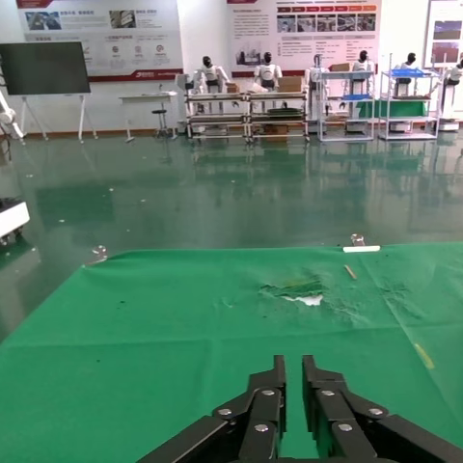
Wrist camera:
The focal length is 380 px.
Input: How far is the dark screen from where the picture was taken?
Options: 781 centimeters | 504 centimeters
Output: 504 centimeters
Input: Test: the dark screen width greater than 30 centimeters?
Options: No | Yes
Output: Yes
